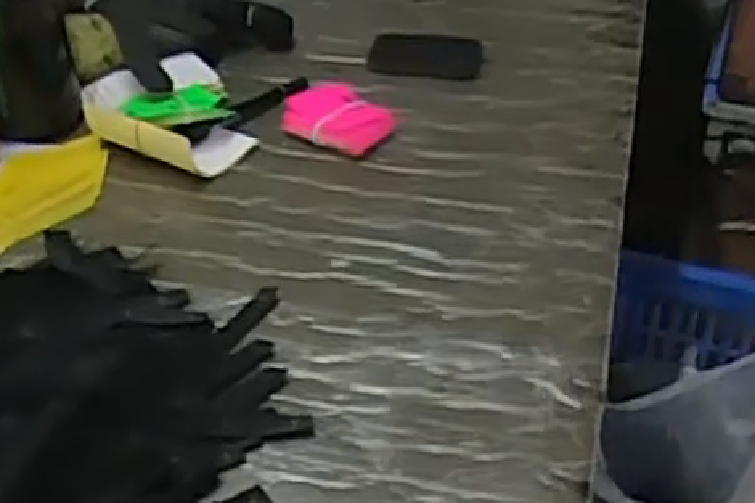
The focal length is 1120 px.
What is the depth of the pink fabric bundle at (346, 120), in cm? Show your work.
Endpoints: (288, 98), (387, 139)
True span ≈ 7.8 cm
Apparent span = sqrt((387 - 288)^2 + (139 - 98)^2) = 107 px
Depth = focal length * true span / apparent span = 1120 * 7.8 / 107 = 81.6 cm
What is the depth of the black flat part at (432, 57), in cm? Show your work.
Endpoints: (369, 51), (484, 61)
True span ≈ 9.4 cm
Apparent span = sqrt((484 - 369)^2 + (61 - 51)^2) = 115 px
Depth = focal length * true span / apparent span = 1120 * 9.4 / 115 = 91.5 cm
